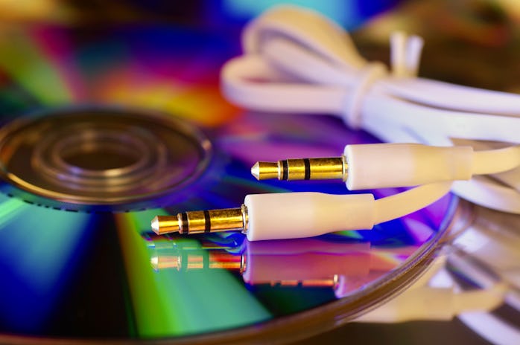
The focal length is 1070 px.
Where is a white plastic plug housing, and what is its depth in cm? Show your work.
Pixel: (307, 214)
Opposite edges: (249, 217), (372, 211)
Size in pixels = sqrt((372 - 249)**2 + (217 - 211)**2) = 123 px
Real size ~ 1.8 cm
Distance = focal length * real size / size in pixels = 1070 * 1.8 / 123 = 15.7 cm
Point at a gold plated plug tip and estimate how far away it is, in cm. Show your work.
Pixel: (203, 221)
Opposite edges: (151, 225), (246, 218)
Size in pixels = sqrt((246 - 151)**2 + (225 - 218)**2) = 95 px
Real size ~ 1.3 cm
Distance = focal length * real size / size in pixels = 1070 * 1.3 / 95 = 14.6 cm
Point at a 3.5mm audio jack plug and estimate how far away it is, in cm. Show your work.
Pixel: (378, 166)
Opposite edges: (251, 170), (471, 161)
Size in pixels = sqrt((471 - 251)**2 + (170 - 161)**2) = 220 px
Real size ~ 3.1 cm
Distance = focal length * real size / size in pixels = 1070 * 3.1 / 220 = 15.1 cm
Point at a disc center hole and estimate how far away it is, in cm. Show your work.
Pixel: (100, 152)
Opposite edges: (56, 152), (147, 152)
Size in pixels = 147 - 56 = 91 px
Real size ~ 1.6 cm
Distance = focal length * real size / size in pixels = 1070 * 1.6 / 91 = 18.8 cm
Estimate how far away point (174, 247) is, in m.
0.157
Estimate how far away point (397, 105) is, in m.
0.176
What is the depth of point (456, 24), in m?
0.241
